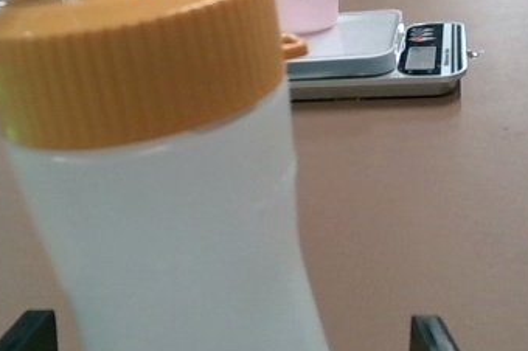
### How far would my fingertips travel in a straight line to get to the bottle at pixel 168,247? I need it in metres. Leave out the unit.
0.077

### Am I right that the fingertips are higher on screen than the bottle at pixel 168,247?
no

